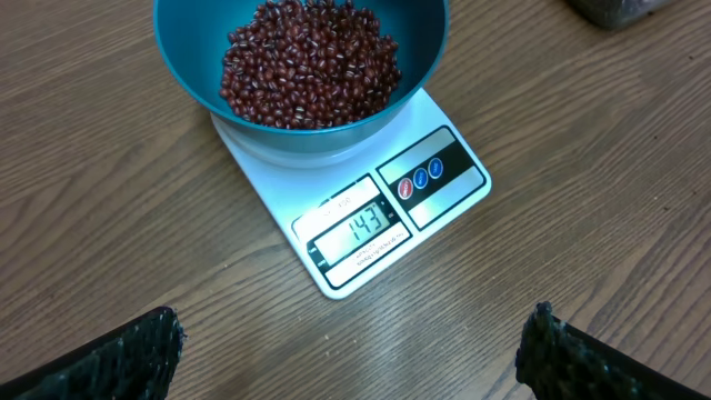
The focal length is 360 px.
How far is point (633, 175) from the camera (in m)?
0.299
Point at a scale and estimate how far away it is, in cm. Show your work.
Location: (359, 200)
Opposite edges: (271, 212), (435, 104)
Size in the image = sqrt((435 - 271)**2 + (212 - 104)**2) = 196 px
True size ~ 14.9 cm
Distance from the camera = focal length * true size / size in the image = 360 * 14.9 / 196 = 27.4 cm
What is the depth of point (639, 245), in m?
0.281
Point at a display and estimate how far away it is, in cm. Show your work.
Location: (359, 228)
Opposite edges: (322, 254), (381, 212)
Size in the image = sqrt((381 - 322)**2 + (254 - 212)**2) = 72 px
True size ~ 5.1 cm
Distance from the camera = focal length * true size / size in the image = 360 * 5.1 / 72 = 25.5 cm
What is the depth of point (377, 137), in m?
0.268
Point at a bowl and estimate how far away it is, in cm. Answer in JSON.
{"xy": [193, 23], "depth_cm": 22.6}
